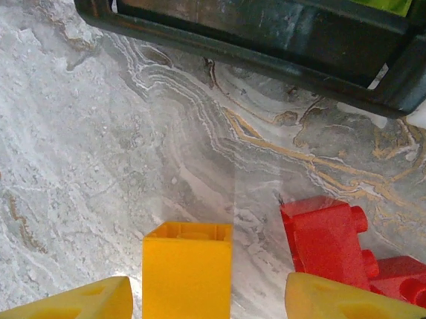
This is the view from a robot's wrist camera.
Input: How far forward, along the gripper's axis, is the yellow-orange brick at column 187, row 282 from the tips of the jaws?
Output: 0.3 inches
